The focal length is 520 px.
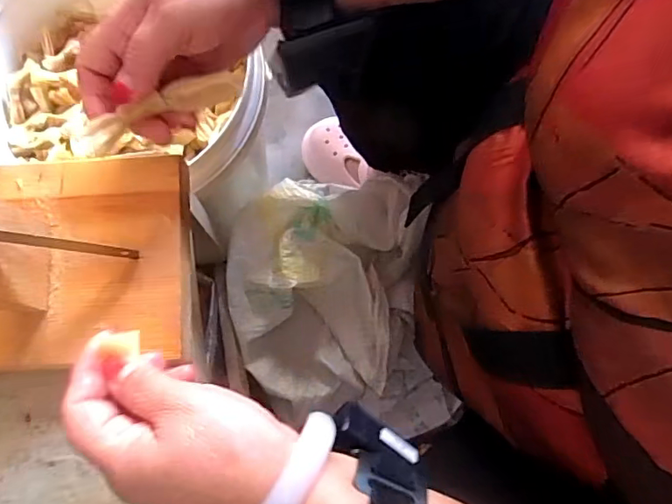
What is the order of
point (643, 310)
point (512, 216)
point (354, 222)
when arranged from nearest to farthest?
1. point (643, 310)
2. point (512, 216)
3. point (354, 222)

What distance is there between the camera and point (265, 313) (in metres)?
0.612

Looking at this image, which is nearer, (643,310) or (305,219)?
(643,310)

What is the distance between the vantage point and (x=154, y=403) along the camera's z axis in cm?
23.4

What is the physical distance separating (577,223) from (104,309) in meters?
0.277

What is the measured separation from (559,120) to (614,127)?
0.028 metres

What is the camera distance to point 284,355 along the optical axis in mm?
631

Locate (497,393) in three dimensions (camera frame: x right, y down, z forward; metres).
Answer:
(0.097, 0.085, 0.314)

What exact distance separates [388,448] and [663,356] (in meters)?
0.152

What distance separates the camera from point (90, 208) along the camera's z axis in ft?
1.117

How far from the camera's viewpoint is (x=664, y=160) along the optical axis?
0.198 metres

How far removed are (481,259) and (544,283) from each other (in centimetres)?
4.1

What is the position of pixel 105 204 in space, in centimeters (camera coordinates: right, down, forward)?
(-15.5, -3.2, 34.1)

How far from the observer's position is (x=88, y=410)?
245 millimetres

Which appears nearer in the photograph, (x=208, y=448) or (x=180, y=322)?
(x=208, y=448)

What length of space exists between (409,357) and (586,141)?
42.4 centimetres

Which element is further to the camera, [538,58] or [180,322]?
[180,322]

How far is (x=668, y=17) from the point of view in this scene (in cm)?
20.4

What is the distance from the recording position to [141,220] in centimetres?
33.8

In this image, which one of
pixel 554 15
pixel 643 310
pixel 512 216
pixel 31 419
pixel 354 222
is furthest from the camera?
pixel 354 222

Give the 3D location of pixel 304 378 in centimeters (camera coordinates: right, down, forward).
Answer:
(-3.9, 15.3, 62.2)

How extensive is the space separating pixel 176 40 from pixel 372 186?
0.317m

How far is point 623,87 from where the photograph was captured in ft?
0.699
